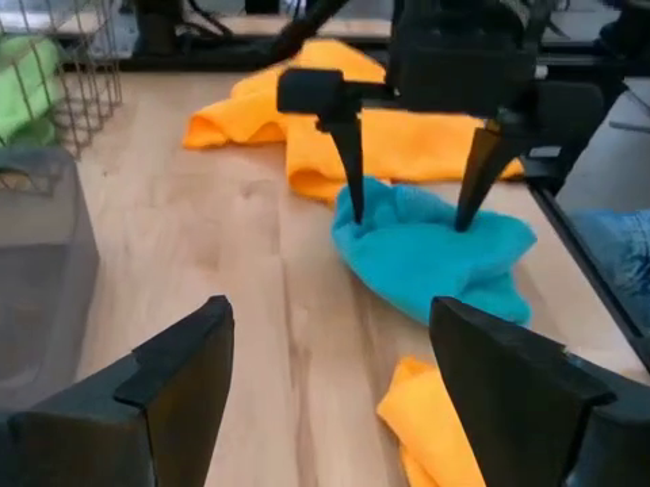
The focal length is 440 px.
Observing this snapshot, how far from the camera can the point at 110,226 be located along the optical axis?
341 mm

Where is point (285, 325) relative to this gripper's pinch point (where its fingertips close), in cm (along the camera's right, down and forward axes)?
(-2.9, 3.5, 18.5)

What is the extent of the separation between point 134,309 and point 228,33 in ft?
1.192

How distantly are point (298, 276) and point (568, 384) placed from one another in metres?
0.265

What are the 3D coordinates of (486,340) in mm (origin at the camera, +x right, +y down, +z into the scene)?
(30, 18, 83)

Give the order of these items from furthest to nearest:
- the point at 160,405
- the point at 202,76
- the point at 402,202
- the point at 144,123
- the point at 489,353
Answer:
the point at 202,76, the point at 144,123, the point at 402,202, the point at 489,353, the point at 160,405

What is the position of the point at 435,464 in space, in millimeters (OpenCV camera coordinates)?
(53, 106, 213)

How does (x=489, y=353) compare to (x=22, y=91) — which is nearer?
(x=489, y=353)

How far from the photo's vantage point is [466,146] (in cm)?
44.0

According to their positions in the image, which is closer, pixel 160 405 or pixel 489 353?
pixel 160 405

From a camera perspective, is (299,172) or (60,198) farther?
(299,172)

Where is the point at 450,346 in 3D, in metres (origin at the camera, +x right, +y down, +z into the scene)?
(0.027, 0.023, 0.098)

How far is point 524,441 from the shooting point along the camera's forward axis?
2.87 inches

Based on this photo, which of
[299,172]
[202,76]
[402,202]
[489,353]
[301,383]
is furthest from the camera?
[202,76]

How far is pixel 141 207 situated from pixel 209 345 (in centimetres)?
31.1

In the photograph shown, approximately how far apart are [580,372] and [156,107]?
0.482m

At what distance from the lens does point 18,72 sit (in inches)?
15.60

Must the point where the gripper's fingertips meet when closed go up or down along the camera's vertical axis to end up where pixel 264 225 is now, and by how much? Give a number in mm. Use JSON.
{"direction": "up", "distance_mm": 35}

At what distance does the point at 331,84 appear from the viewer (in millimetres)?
265

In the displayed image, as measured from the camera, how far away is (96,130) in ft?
1.393

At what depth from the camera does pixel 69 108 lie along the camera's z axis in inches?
17.01

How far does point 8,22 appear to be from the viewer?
0.568 meters

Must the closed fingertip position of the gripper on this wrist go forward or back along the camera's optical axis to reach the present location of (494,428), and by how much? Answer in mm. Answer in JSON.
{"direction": "back", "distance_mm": 28}

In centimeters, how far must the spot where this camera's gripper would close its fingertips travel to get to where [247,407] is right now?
17.0

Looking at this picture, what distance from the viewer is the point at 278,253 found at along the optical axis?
0.338 m

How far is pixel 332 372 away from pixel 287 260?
0.096m

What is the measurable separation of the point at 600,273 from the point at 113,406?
0.387m
